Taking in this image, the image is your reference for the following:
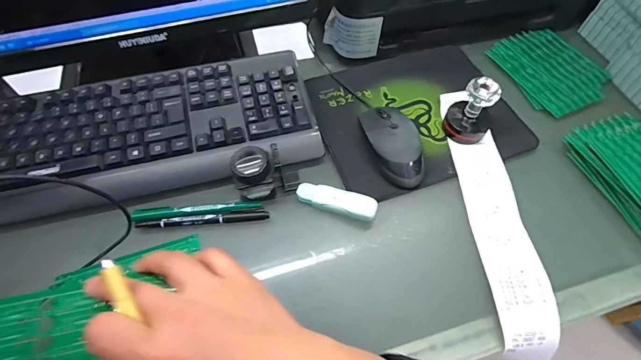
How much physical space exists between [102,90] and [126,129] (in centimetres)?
7.0

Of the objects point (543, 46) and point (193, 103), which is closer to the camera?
point (193, 103)

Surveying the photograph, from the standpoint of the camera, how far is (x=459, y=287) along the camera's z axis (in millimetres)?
376

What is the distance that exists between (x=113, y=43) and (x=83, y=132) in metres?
0.12

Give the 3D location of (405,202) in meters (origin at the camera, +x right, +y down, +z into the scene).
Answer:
(0.097, 0.026, 0.401)

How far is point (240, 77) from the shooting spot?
0.45 metres

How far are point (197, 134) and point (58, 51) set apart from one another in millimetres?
187

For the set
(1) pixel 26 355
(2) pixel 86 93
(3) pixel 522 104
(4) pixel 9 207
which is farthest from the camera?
(3) pixel 522 104

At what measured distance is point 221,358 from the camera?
18.3 centimetres

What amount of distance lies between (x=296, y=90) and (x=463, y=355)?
0.35 meters

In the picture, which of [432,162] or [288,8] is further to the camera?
[288,8]

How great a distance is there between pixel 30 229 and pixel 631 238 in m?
0.66

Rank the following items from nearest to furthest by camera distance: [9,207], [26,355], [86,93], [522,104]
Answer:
[26,355], [9,207], [86,93], [522,104]

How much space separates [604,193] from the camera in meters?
0.41

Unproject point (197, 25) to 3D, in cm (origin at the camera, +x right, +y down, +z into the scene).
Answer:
(-15.4, -19.3, 44.1)

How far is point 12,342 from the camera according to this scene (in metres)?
0.23

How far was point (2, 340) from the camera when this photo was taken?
0.23 meters

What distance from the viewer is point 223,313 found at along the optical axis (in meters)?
0.20

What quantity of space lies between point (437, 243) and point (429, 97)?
0.21 metres

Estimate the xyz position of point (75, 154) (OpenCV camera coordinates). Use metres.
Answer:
(-0.270, -0.029, 0.390)

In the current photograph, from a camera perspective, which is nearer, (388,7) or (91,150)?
(91,150)

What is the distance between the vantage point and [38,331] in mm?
232

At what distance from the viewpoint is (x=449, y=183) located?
1.343 ft
